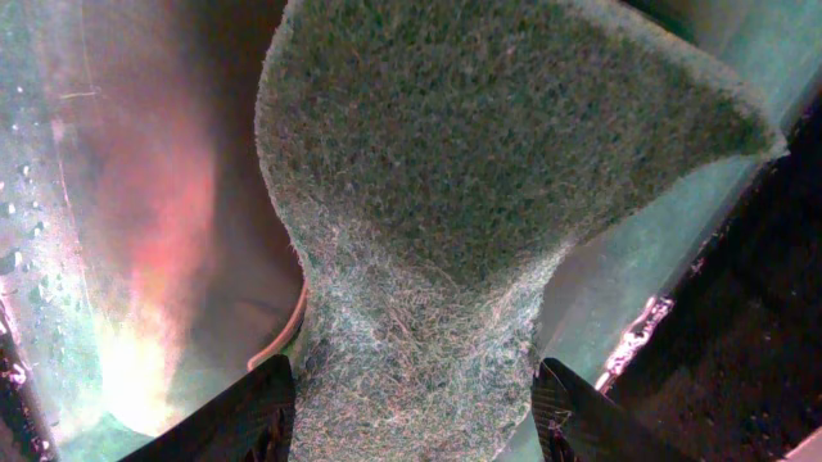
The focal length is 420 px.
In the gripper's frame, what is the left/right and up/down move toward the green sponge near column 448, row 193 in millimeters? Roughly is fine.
Right by 8 millimeters; up by 46 millimeters
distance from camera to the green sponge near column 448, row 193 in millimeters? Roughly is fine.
Approx. 74 millimeters
